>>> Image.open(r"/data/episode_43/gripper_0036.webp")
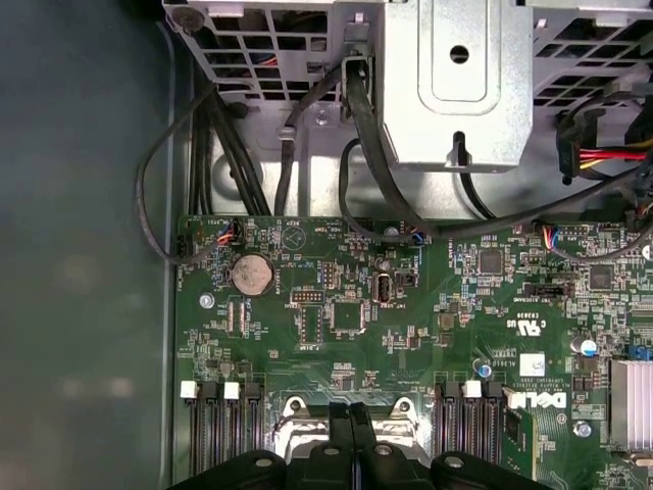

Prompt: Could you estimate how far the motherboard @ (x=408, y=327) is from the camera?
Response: 8.2 in

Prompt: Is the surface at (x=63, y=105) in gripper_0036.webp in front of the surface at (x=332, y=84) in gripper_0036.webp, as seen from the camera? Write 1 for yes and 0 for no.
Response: 1

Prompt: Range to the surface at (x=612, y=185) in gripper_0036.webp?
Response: 7.4 in

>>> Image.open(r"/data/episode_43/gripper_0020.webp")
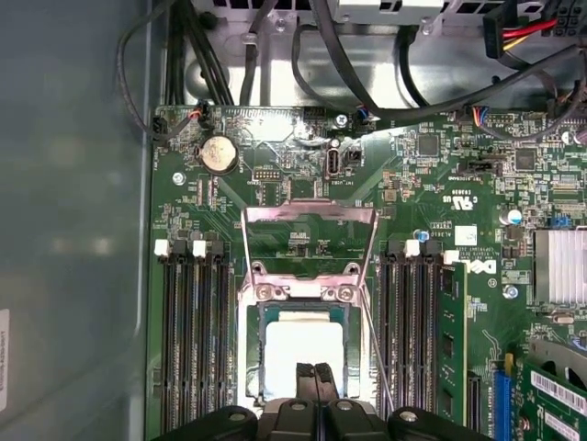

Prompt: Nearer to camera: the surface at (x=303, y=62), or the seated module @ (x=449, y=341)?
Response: the seated module @ (x=449, y=341)

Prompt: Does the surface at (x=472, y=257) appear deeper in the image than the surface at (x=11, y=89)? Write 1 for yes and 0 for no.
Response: 1

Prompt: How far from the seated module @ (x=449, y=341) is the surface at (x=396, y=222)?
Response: 2.8 in

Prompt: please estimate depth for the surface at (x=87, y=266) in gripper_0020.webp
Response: 6.0 in

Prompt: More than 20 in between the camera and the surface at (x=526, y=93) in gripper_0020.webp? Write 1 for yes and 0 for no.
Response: 0

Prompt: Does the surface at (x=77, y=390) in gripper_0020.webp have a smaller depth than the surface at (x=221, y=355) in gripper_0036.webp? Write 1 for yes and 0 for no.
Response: 1

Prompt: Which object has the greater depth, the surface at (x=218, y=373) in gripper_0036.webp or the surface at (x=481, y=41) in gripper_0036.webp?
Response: the surface at (x=218, y=373) in gripper_0036.webp

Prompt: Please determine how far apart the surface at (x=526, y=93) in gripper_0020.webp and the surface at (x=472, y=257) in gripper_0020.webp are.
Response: 4.5 in

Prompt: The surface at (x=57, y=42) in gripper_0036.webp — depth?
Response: 4.7 in

